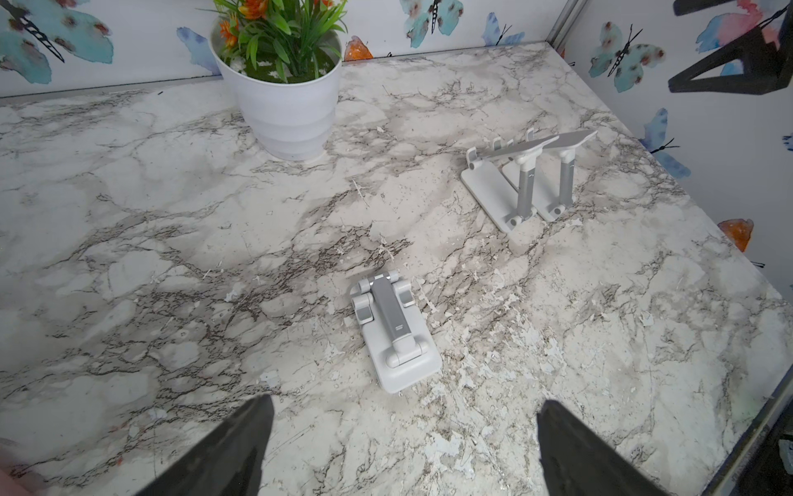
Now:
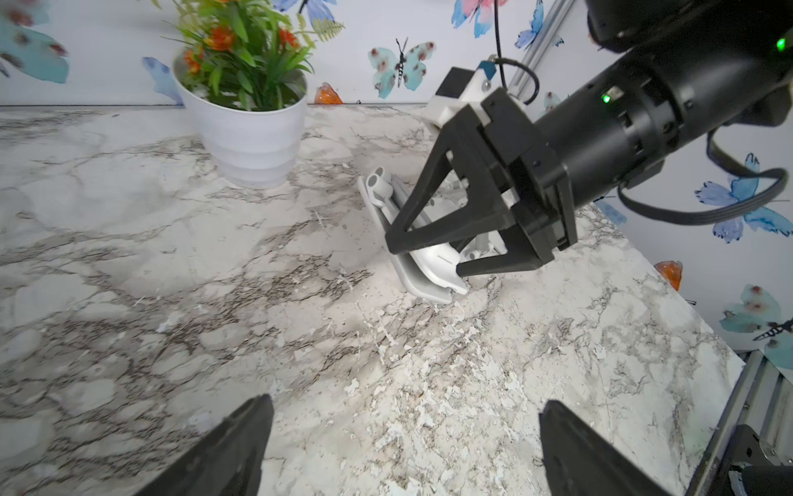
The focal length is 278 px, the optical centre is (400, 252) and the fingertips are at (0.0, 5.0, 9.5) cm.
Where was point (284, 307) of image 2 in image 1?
[332, 277]
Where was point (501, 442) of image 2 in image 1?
[539, 404]
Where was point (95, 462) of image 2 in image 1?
[193, 408]
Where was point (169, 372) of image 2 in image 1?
[240, 336]
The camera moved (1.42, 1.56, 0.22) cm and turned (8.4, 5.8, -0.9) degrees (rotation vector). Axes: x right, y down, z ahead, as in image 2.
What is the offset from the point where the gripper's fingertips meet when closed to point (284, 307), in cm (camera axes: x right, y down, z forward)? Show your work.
In image 1: (332, 277)
Lens distortion: small
Corrected for the turn = (332, 277) rotated by (-8.4, -5.8, 0.9) degrees = (298, 319)
Parallax in x = 298 - 284 = 14 px
Pixels from centre = 298 - 400 = -102 px
Depth = (focal length × move right - pixels from centre × move ahead) / parallax = (278 × 1.42 - (-102) × 0.22) / 14 = (394.76 - (-22.44)) / 14 = 417.2 / 14 = 29.8 cm
Right of the camera ≈ -12.4 cm
Down from the camera ≈ 5.5 cm
From the fingertips = (right, down, depth) - fingertips = (-12.4, 5.5, 29.8) - (0.0, 5.0, 9.5) = (-12.4, 0.5, 20.3) cm
Between the fingers? no
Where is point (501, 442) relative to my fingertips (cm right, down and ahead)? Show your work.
In image 1: (539, 404)
Lens distortion: small
Corrected for the turn = (539, 404) rotated by (-8.4, -5.8, 0.9) degrees = (514, 455)
Parallax in x = 514 - 501 = 13 px
Pixels from centre = 514 - 400 = 114 px
Depth = (focal length × move right - pixels from centre × move ahead) / parallax = (278 × 1.42 - 114 × 0.22) / 13 = (394.76 - 25.08) / 13 = 369.68 / 13 = 28.4 cm
Right of the camera ≈ 10.4 cm
Down from the camera ≈ 18.1 cm
From the fingertips = (right, down, depth) - fingertips = (10.4, 18.1, 28.4) - (0.0, 5.0, 9.5) = (10.4, 13.1, 18.9) cm
Between the fingers? no
